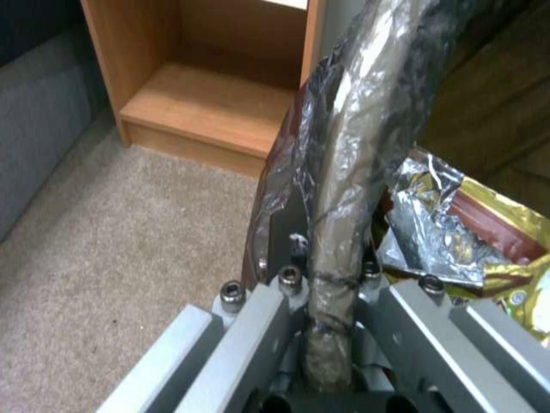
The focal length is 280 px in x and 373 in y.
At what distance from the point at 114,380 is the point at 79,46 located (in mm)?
475

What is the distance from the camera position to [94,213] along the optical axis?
481mm

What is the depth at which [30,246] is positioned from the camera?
0.433 meters

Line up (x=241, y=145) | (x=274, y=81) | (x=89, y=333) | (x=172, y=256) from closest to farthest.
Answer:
1. (x=89, y=333)
2. (x=172, y=256)
3. (x=241, y=145)
4. (x=274, y=81)

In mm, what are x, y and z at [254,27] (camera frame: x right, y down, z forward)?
(-51, -334, 683)

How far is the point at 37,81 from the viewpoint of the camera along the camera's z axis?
0.460 meters

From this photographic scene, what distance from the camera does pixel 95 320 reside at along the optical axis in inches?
15.06

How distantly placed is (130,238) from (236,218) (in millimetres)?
181

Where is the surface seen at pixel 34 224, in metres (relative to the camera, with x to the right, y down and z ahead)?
(-0.401, 0.021, 0.454)

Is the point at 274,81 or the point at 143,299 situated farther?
the point at 274,81

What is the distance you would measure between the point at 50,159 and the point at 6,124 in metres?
0.090

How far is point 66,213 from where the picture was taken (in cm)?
47.4

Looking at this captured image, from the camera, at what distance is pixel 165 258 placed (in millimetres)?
450

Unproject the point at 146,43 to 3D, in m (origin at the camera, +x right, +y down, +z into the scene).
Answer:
(-0.275, -0.264, 0.588)

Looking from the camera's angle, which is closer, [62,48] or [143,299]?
[143,299]

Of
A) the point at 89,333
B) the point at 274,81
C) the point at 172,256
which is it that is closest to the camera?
the point at 89,333

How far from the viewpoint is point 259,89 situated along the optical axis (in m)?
0.644

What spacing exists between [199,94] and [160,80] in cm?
9.8

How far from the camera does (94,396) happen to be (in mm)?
334

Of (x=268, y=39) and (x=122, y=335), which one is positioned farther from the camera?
(x=268, y=39)

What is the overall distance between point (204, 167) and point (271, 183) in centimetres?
44.8

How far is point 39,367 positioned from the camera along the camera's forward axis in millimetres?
344

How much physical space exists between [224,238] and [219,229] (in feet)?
0.058
